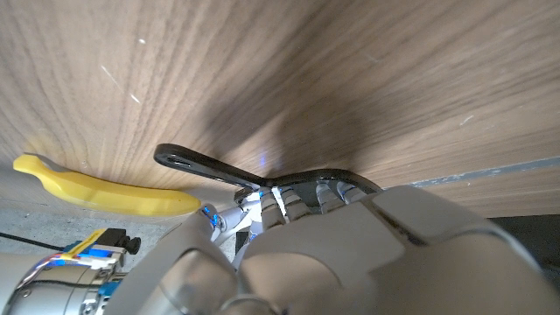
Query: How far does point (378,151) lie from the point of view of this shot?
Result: Depth: 4.3 inches.
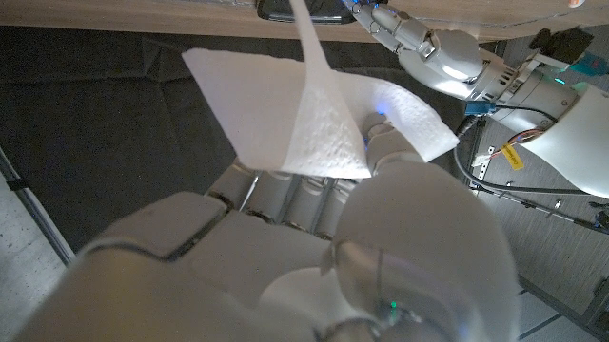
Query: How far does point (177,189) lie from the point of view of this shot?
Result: Depth: 26.1 inches.
